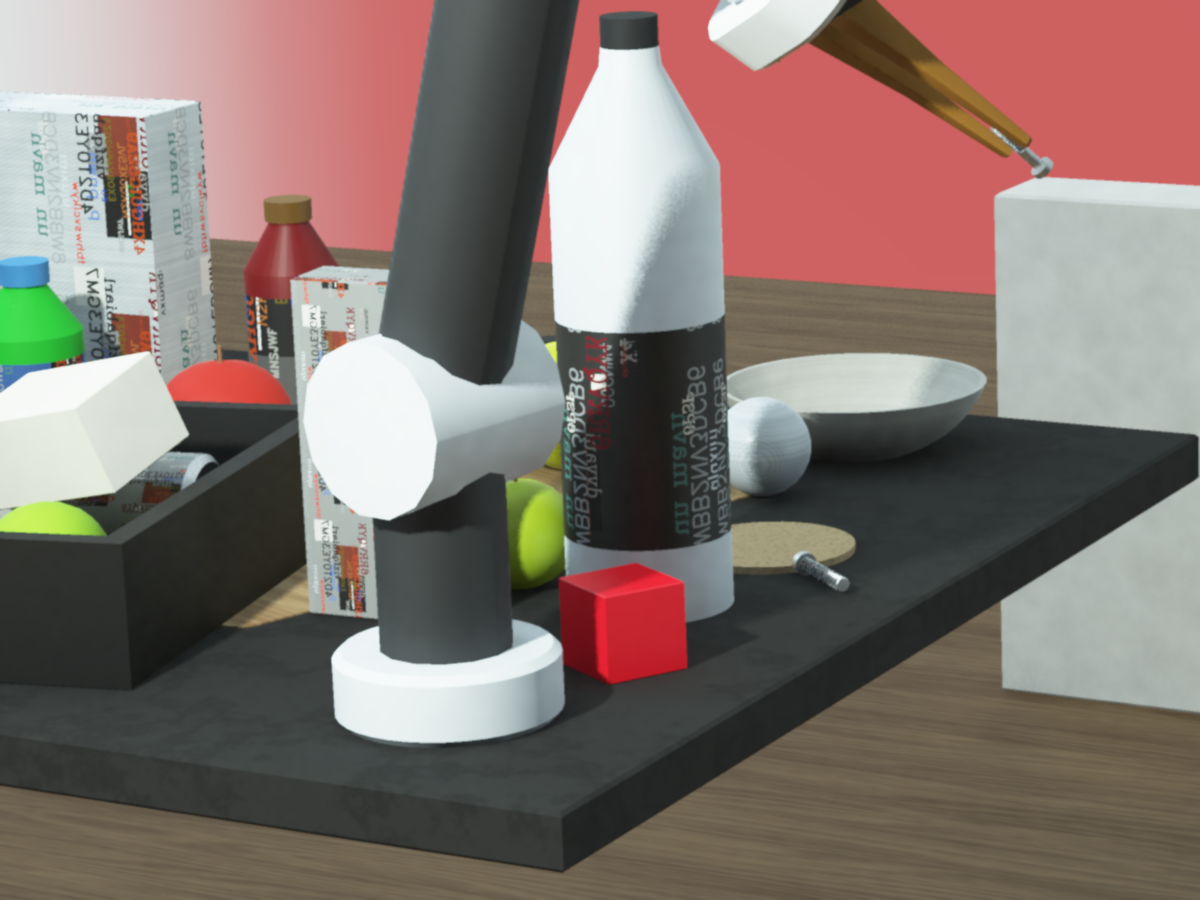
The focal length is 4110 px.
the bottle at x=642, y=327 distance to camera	2.09 metres.
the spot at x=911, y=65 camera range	1.68 metres.
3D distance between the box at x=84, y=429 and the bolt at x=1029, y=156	0.63 metres.
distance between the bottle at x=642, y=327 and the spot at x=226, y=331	5.03 metres.
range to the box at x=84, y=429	2.13 metres.
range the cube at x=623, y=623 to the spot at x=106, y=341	0.61 metres.
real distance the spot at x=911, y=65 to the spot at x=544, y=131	0.25 metres.
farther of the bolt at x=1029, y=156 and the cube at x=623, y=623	The cube.
